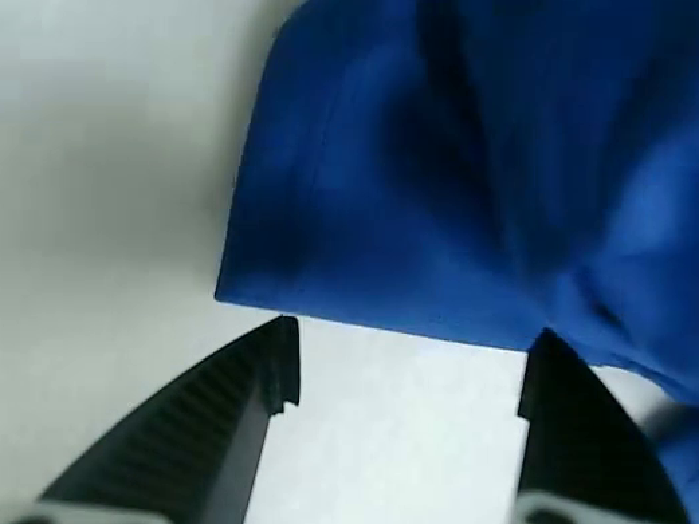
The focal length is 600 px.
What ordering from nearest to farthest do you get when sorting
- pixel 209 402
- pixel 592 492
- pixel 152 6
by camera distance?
pixel 592 492, pixel 209 402, pixel 152 6

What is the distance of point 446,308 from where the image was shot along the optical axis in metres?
0.15

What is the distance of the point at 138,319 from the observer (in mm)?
146

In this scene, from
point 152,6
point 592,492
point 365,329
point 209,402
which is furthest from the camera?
point 365,329

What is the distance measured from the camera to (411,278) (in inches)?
5.77

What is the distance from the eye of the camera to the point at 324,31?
0.436 feet

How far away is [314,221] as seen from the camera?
0.464 feet

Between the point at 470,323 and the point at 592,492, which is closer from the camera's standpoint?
the point at 592,492

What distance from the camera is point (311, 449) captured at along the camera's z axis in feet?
0.53

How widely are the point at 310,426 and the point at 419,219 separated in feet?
0.20

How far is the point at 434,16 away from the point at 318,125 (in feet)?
0.12

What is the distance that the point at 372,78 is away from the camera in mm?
136

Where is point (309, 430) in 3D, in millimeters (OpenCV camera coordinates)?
(-11, 45, 160)

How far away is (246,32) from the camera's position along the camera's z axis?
0.13m

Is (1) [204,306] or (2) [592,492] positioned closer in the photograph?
(2) [592,492]

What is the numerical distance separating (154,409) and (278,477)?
7.1cm

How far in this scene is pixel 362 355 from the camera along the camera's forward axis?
0.518 ft

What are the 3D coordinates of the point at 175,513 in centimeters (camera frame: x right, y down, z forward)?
(-2.3, 3.3, 8.0)

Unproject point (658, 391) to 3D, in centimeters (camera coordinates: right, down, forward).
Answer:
(8.9, 3.8, 17.9)

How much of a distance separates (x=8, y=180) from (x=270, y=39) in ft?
0.22

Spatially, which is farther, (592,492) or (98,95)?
(98,95)

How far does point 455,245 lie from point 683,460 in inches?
4.00
